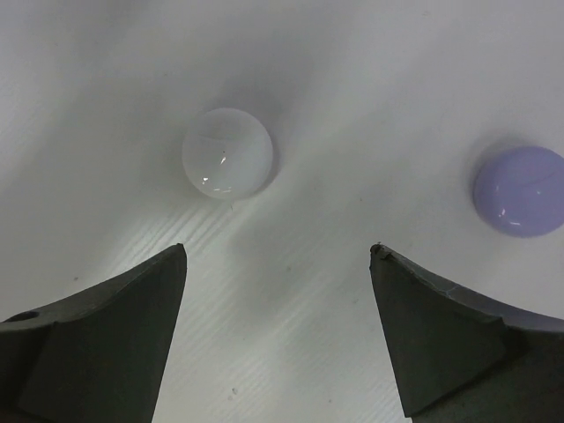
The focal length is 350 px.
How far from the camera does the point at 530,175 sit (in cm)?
17.7

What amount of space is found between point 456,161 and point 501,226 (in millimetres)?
43

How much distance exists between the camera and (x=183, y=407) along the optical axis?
0.206 m

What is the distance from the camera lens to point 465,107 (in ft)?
0.637

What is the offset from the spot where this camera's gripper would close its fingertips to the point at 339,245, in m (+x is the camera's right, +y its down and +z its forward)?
(0.035, 0.002, 0.050)

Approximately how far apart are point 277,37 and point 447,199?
0.134 metres

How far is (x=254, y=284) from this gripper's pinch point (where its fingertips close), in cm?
6.0

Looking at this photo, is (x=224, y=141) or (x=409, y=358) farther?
(x=224, y=141)

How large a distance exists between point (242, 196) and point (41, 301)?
0.138m

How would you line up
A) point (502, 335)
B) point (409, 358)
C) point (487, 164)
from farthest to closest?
point (487, 164)
point (409, 358)
point (502, 335)

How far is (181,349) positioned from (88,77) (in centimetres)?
16.9

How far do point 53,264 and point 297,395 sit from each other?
0.166m

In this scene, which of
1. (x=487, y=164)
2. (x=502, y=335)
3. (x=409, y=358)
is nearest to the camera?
(x=502, y=335)

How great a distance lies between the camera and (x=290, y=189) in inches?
7.82

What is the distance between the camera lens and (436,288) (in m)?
0.094

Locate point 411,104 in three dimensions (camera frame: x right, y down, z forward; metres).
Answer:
(0.074, -0.062, 0.195)

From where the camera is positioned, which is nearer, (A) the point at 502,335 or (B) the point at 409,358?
(A) the point at 502,335

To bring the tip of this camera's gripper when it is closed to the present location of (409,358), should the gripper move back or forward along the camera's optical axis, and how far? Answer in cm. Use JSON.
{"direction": "back", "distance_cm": 4.5}

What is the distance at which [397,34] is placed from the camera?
0.634 ft

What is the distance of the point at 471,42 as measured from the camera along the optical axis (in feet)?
0.632

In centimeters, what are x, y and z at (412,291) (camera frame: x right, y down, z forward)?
(3.9, 2.3, 10.2)

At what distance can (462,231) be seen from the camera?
197 mm

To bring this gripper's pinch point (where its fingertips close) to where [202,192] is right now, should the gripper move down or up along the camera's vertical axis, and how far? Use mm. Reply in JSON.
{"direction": "up", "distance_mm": 28}

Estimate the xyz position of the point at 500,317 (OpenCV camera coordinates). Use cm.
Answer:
(4.6, 2.2, 7.2)

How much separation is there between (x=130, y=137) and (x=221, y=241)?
0.080 metres

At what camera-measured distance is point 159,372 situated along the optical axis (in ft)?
0.381
